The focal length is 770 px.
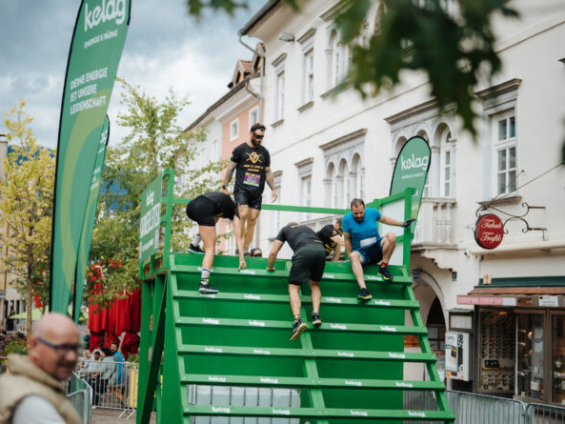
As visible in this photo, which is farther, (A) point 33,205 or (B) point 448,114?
(A) point 33,205

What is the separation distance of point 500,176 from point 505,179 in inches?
8.0

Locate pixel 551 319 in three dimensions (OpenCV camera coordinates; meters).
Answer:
(4.99, 2.00, 14.45)

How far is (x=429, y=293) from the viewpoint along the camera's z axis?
833 inches

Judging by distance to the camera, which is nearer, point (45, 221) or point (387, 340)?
point (387, 340)

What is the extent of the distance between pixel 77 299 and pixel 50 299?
1.51 ft

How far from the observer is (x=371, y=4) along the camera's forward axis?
2901 millimetres

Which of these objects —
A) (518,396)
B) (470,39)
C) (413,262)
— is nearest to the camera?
(470,39)

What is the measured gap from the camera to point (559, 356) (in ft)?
46.9

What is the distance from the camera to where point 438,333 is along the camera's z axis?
21.4 m

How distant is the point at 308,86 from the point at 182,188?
21.6 ft

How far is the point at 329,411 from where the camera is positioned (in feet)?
25.2

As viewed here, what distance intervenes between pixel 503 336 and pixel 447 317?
6.64 ft

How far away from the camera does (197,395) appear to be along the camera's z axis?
933 cm

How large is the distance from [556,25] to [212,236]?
895 centimetres

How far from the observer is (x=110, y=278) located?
26.1 metres

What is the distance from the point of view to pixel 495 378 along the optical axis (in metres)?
16.2

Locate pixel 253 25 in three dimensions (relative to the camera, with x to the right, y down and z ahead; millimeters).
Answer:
(-1103, -7196, 29511)

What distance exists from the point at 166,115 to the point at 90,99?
20.5m

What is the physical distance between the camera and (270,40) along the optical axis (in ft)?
99.9

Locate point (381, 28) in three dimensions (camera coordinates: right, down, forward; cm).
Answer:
(39, -73, 307)

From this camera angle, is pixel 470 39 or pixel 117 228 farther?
pixel 117 228

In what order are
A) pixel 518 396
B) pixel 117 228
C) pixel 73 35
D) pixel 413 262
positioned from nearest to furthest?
pixel 73 35
pixel 518 396
pixel 413 262
pixel 117 228
